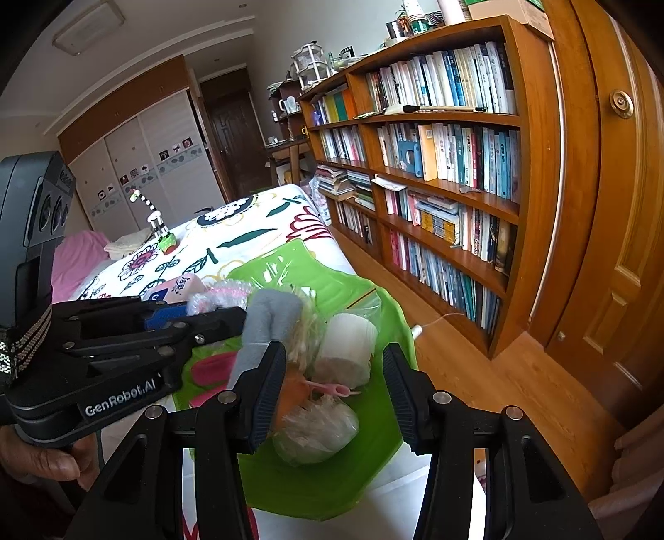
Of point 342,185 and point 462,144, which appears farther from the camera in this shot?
point 342,185

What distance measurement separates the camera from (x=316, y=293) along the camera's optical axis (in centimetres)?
24.7

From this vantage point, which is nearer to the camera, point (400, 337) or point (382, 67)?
point (400, 337)

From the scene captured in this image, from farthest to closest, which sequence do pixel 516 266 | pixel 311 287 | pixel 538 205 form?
pixel 516 266 > pixel 538 205 > pixel 311 287

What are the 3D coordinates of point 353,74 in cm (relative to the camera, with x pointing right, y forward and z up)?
(9.0, 84.3, 90.7)

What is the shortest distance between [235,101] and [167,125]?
2.178m

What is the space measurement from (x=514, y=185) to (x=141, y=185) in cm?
414.6

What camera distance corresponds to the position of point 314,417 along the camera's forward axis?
0.416 ft

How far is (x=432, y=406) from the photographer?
0.239ft

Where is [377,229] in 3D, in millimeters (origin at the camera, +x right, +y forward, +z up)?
(250, 1411, 297)

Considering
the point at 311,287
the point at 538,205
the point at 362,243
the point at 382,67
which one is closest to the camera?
the point at 311,287

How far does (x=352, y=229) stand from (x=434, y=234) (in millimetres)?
853

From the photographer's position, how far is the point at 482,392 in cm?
74.2

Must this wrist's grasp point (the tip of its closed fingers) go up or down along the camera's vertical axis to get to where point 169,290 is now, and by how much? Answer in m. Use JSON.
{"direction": "up", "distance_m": 0.027}

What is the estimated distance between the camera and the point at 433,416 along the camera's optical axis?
0.071 m

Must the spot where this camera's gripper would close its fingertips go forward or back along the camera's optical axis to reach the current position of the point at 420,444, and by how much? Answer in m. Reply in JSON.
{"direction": "back", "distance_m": 0.066}

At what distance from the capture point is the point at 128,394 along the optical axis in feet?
0.203

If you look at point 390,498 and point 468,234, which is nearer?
point 390,498

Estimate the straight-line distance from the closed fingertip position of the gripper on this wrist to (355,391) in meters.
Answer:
0.048

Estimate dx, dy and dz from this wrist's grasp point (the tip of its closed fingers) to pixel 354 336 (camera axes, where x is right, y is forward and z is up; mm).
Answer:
(13, 31, 2)

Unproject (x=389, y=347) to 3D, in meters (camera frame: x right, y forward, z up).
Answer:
(0.026, 0.111, -0.030)

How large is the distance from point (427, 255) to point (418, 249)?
0.225 feet

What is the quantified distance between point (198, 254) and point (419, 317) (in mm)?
983

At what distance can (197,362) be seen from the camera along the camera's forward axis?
176mm

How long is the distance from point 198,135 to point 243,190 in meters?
1.317

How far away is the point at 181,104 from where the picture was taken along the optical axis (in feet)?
8.038

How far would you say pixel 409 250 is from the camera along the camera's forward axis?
1241 millimetres
